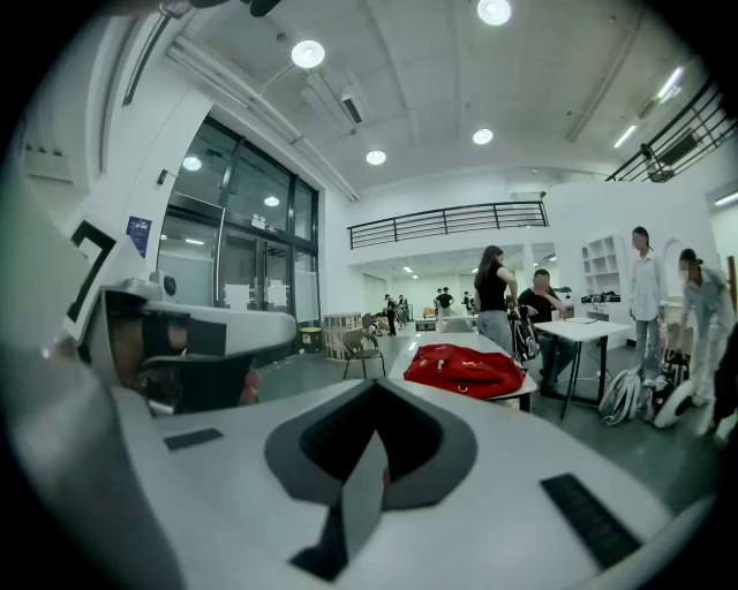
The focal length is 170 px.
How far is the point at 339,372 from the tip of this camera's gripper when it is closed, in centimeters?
289.5

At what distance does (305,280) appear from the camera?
13.848 feet

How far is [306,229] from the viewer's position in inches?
176.42

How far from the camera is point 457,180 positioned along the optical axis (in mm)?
4606

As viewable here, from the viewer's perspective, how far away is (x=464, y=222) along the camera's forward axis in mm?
4545

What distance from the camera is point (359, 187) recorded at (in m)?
5.422

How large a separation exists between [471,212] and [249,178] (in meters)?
5.601

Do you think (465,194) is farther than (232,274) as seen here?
Yes

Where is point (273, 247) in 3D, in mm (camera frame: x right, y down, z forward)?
(-2119, -975, 3300)

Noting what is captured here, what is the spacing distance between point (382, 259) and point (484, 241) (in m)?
2.994

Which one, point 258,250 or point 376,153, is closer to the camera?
point 258,250

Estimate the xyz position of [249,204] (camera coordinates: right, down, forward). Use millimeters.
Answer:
(-2497, -1779, 2817)

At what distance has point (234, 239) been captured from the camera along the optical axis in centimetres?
247.9

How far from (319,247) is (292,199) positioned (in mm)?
1437

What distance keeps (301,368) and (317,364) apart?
1.008ft

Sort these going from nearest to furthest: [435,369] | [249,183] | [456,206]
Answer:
[435,369] < [249,183] < [456,206]

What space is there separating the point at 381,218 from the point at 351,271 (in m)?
2.022

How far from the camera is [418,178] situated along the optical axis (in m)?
4.886

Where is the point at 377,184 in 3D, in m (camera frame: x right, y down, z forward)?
(0.096, -3.652, 5.300)

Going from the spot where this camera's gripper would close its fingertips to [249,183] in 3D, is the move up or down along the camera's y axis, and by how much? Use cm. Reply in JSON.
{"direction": "up", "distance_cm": 230.0}

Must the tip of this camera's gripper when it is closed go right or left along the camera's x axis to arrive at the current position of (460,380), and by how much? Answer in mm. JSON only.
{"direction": "right", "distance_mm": 333}

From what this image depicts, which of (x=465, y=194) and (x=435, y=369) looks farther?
(x=465, y=194)

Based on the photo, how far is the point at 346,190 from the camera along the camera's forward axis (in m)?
5.240

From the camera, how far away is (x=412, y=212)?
5074 mm

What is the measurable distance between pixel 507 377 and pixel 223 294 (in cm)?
345.4

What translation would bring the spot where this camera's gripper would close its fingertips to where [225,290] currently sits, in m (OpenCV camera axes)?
(-2.420, -0.094, 2.219)

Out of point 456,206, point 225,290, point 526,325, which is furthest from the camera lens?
point 456,206
